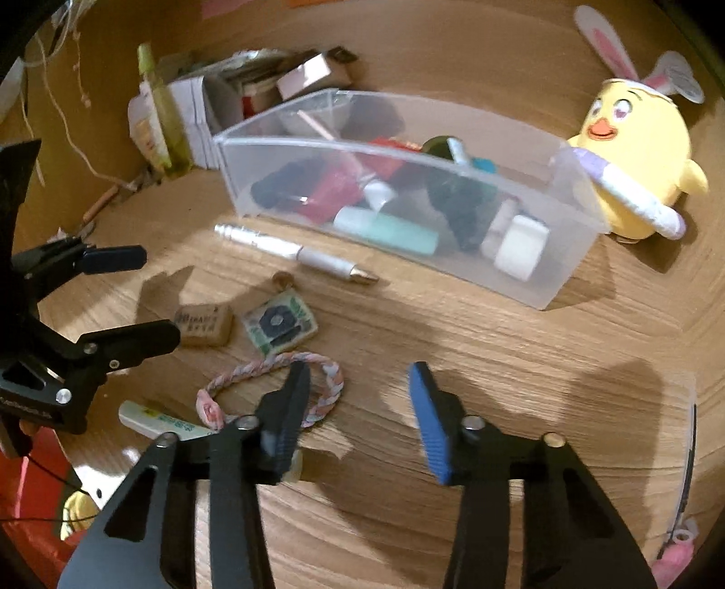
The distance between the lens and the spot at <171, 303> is 16.8 cm.
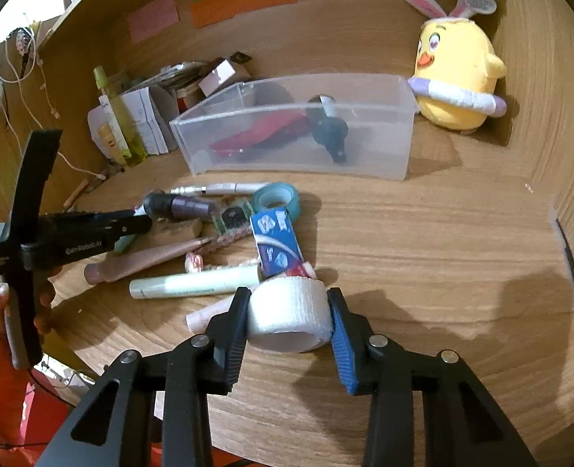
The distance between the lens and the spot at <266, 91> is 32.9 cm.
